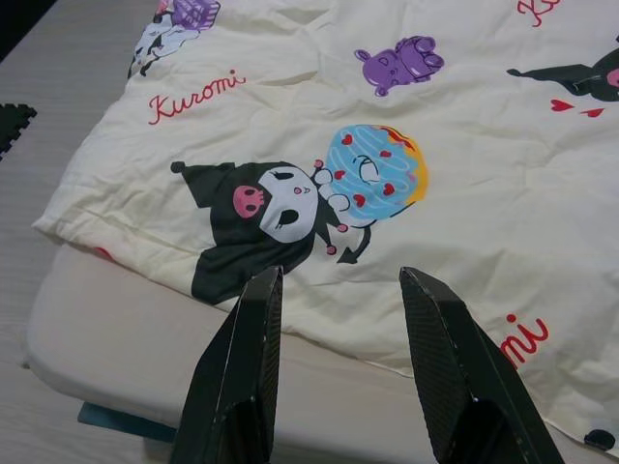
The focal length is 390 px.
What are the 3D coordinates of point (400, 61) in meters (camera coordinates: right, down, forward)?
(0.116, -0.223, 0.516)

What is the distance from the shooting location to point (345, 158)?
447 millimetres

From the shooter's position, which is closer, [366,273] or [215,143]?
[366,273]

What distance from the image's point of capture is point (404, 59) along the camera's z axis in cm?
51.7

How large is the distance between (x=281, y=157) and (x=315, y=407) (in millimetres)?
267

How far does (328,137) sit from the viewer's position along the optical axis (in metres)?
0.465

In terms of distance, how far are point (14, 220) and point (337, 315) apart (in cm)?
103.4

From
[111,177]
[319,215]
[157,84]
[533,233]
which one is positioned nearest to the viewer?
[533,233]

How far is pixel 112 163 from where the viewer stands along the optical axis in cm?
49.5

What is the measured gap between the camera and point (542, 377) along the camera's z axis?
327 mm

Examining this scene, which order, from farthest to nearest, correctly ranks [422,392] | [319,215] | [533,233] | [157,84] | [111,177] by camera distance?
[157,84] > [111,177] > [319,215] > [533,233] > [422,392]

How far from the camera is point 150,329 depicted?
43.0cm

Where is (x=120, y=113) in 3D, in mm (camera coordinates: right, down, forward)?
(-268, -167, 554)

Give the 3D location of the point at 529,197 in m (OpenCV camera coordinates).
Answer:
(0.211, -0.034, 0.385)

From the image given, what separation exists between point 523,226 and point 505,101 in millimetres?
178

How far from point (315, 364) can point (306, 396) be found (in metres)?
0.030

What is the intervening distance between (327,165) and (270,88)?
0.505 feet

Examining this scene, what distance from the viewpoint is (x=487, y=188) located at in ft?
1.313

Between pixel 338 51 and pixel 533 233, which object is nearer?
pixel 533 233

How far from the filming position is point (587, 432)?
324 mm

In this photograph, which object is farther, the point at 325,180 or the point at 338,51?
the point at 338,51

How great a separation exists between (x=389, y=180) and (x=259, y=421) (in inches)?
14.78

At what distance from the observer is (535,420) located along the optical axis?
0.214 ft
